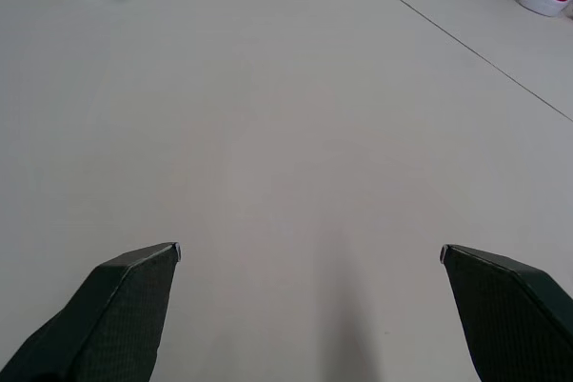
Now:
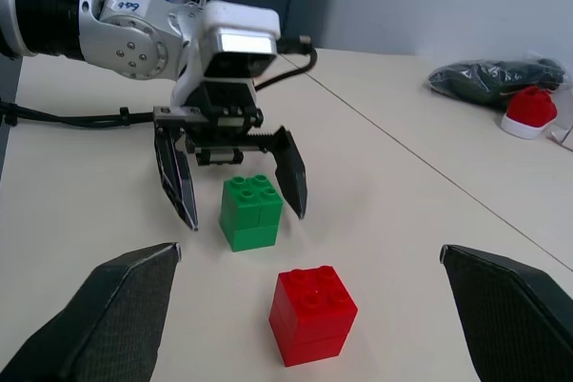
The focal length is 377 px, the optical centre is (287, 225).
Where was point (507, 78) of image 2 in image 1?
out of view
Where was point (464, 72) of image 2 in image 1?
out of view
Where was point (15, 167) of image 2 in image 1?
out of view
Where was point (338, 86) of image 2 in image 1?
out of view
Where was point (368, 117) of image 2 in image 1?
out of view
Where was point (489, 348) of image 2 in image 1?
on the gripper
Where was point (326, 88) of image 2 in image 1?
out of view
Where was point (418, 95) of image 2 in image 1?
out of view
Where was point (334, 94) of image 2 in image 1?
out of view
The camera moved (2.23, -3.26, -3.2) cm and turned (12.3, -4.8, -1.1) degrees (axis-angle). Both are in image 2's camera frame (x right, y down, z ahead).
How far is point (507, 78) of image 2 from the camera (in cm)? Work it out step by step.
In image 1: out of view, so can't triangulate
Depth by eye ~ 60.7 cm
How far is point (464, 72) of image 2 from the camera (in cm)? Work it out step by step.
In image 1: out of view, so can't triangulate
Depth by eye ~ 62.4 cm
